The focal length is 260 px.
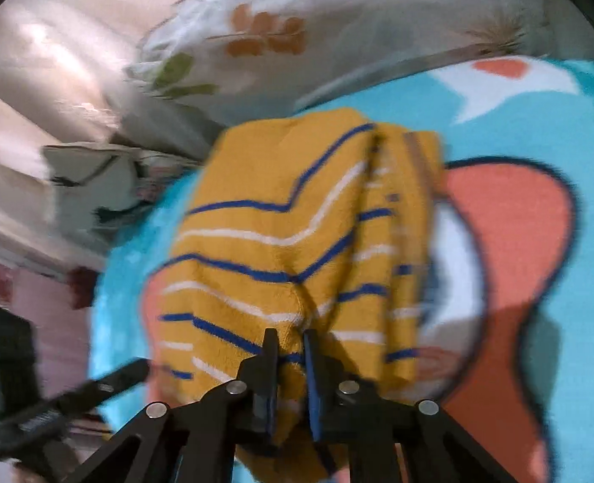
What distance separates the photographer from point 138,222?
0.52m

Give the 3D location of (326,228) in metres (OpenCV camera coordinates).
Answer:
(0.014, -0.006, 0.128)

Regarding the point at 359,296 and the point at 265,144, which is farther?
the point at 265,144

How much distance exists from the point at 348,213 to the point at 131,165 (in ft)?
1.37

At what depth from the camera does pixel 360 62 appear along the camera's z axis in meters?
0.20

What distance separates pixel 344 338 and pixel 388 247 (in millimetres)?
47

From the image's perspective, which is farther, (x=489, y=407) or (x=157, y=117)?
(x=157, y=117)

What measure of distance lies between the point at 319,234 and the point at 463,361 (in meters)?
0.10

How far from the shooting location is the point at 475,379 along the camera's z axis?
9.6 centimetres

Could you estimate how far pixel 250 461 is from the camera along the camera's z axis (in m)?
0.08

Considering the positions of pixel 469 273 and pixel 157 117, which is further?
pixel 157 117

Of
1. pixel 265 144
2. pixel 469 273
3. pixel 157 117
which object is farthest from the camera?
pixel 157 117

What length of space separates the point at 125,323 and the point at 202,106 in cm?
39.1

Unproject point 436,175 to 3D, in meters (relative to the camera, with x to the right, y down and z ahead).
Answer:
(0.090, -0.045, 0.148)

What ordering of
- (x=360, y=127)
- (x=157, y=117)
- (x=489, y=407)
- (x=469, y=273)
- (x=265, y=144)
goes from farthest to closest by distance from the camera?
(x=157, y=117)
(x=265, y=144)
(x=360, y=127)
(x=469, y=273)
(x=489, y=407)

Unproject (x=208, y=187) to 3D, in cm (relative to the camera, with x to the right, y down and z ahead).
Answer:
(-7.3, -4.6, 20.5)

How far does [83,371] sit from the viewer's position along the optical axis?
119.9cm

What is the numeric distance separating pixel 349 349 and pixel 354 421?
4.7cm

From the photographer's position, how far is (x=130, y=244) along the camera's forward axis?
0.51 m

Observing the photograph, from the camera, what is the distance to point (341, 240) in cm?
12.3

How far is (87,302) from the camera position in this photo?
105.9 cm

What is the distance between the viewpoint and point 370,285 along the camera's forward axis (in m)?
0.12

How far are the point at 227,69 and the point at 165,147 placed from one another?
0.871 feet
